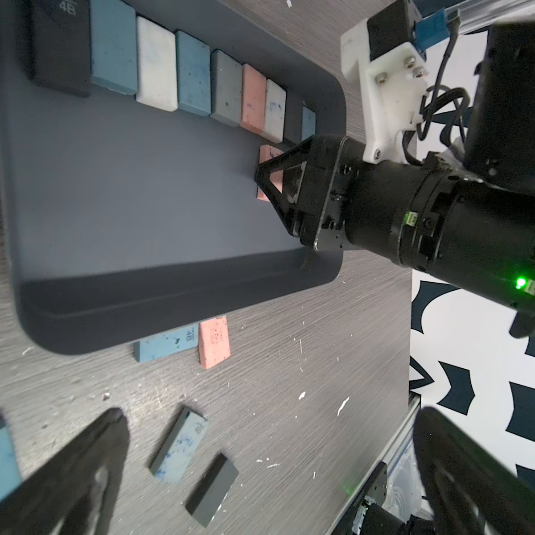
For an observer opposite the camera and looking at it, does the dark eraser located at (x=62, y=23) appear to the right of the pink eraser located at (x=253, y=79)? Yes.
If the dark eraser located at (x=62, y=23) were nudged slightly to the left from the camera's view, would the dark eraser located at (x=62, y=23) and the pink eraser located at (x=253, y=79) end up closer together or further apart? Further apart.
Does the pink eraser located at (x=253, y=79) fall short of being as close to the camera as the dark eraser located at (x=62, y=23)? Yes.
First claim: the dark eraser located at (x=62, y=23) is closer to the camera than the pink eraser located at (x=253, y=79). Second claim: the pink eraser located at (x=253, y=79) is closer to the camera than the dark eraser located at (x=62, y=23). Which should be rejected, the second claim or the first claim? The second claim.
